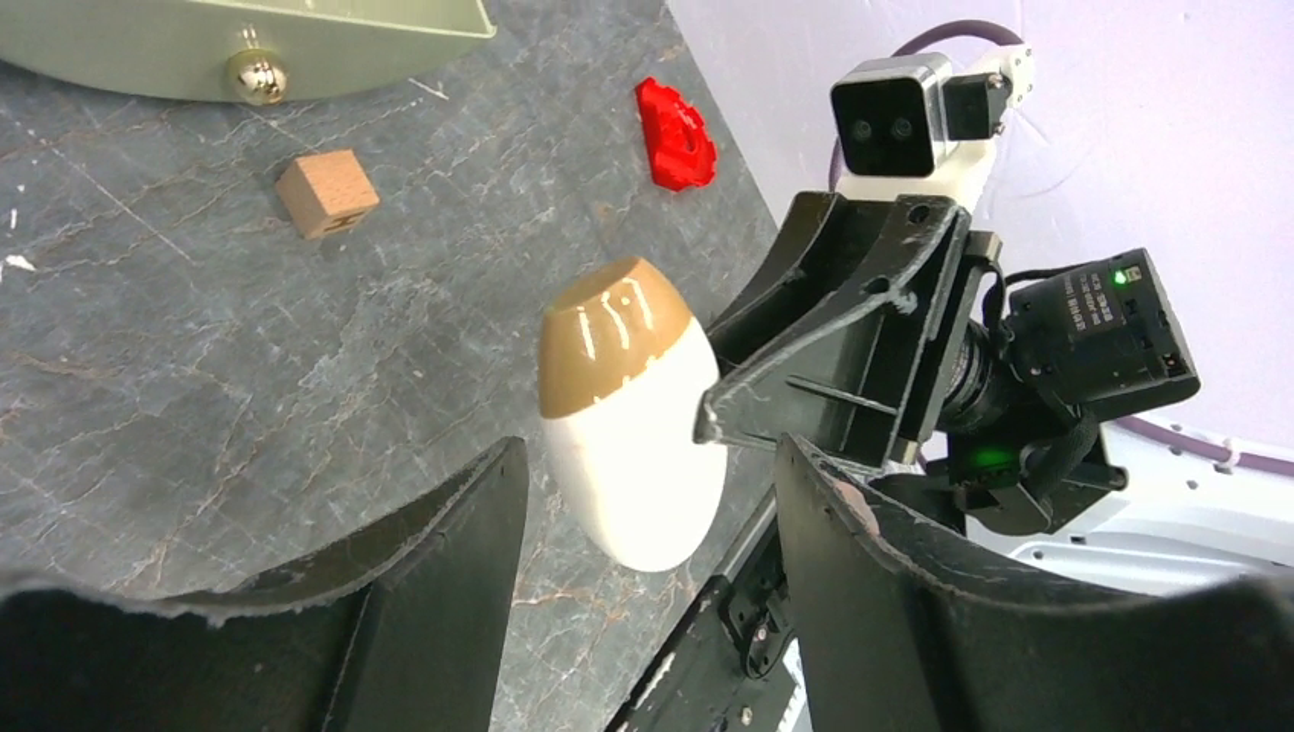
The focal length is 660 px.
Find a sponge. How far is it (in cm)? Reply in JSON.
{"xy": [629, 418], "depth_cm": 18.0}
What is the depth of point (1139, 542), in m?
0.383
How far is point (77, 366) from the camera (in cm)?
24.5
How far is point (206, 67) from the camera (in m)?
0.266
